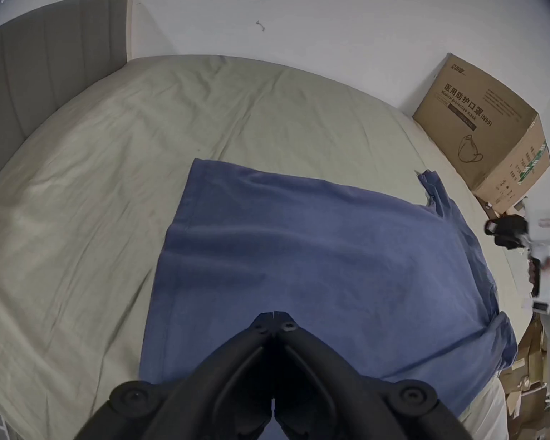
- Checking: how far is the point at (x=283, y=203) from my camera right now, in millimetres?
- About 241 mm
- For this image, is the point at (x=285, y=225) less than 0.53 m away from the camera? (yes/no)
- Yes
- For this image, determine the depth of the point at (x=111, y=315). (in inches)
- About 4.9 in
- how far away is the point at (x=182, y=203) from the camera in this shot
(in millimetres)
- About 208 mm
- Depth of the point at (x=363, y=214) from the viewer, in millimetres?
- About 272 mm
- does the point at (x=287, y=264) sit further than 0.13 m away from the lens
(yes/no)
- Yes
